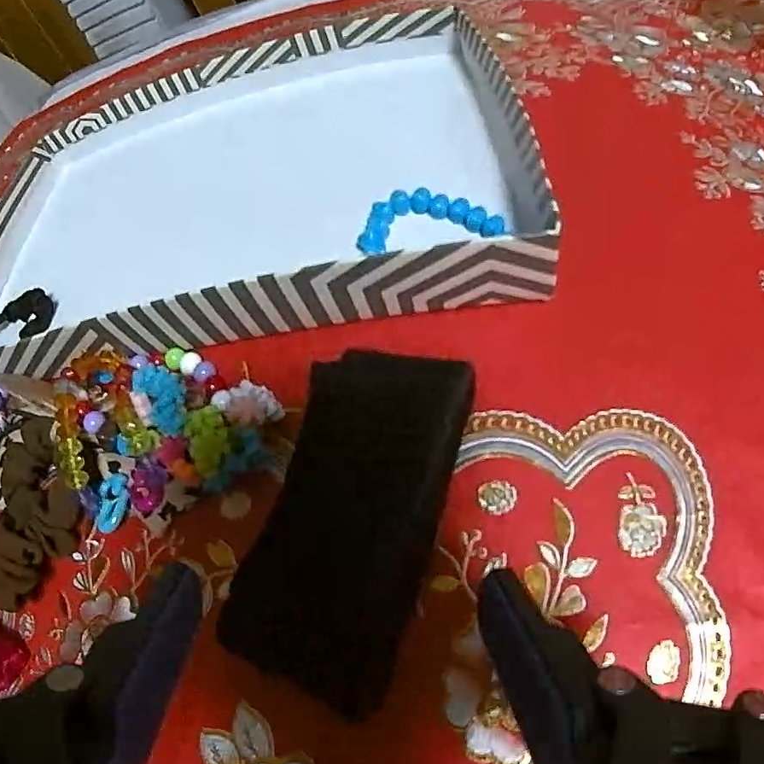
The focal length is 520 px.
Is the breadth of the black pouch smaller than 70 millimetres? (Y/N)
Y
